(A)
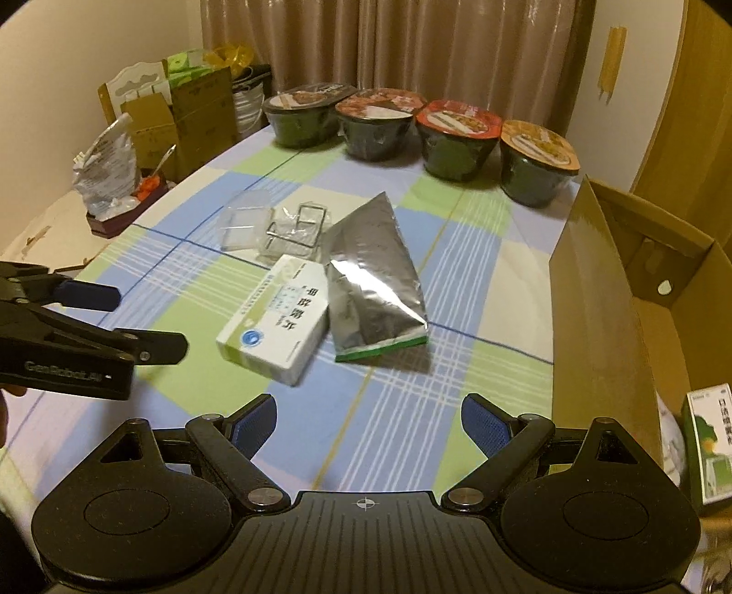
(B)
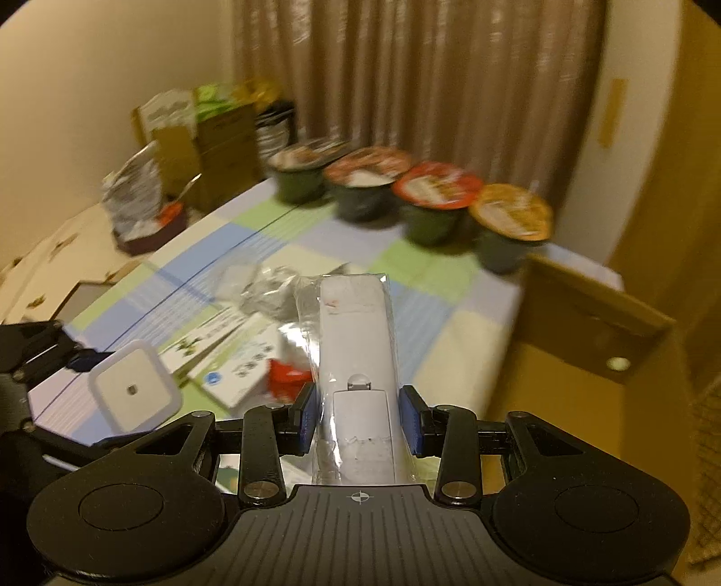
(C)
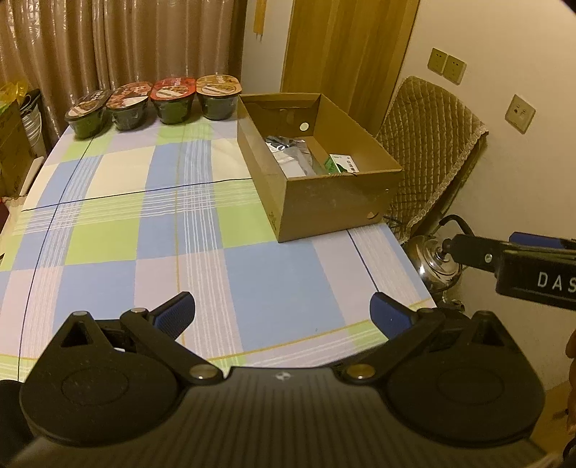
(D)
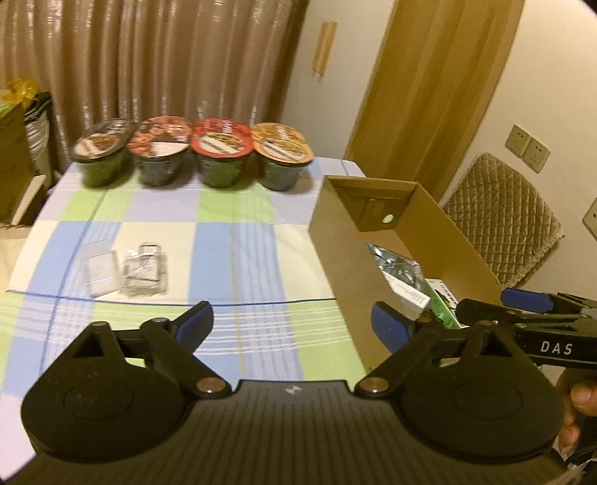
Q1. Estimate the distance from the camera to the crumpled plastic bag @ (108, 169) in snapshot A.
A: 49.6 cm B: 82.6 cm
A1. B

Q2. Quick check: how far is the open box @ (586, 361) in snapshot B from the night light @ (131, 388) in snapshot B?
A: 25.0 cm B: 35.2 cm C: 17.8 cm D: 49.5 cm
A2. D

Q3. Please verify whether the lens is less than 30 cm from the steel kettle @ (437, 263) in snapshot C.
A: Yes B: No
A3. B

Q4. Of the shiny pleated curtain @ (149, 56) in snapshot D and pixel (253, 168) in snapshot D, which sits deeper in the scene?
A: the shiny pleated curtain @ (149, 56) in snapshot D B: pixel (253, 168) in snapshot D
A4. A

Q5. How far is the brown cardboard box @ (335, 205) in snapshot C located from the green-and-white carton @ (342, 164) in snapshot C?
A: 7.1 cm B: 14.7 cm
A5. B

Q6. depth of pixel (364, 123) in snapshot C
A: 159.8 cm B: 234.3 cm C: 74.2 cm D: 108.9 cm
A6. D

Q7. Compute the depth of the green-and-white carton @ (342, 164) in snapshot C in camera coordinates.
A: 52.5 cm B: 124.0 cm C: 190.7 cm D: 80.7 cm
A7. A

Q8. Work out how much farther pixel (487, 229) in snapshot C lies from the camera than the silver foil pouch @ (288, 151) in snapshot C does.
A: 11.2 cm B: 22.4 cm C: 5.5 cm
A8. B

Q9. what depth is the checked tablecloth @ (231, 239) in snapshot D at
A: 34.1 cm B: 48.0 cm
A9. B

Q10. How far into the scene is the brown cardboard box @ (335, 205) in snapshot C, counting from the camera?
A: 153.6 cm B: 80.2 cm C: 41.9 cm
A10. C

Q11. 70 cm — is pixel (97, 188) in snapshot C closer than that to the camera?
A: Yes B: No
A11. A

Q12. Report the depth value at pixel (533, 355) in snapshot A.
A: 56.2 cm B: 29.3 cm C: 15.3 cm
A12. B

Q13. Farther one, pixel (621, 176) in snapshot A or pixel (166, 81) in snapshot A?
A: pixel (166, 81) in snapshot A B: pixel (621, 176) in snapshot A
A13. A

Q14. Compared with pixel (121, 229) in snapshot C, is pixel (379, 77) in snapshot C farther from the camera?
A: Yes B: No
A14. A

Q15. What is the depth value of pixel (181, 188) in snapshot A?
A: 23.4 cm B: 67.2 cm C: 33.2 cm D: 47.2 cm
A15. D

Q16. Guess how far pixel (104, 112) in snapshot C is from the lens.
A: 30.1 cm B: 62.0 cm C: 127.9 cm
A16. B

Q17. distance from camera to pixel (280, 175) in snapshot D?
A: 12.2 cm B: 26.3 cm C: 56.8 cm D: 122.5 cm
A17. C

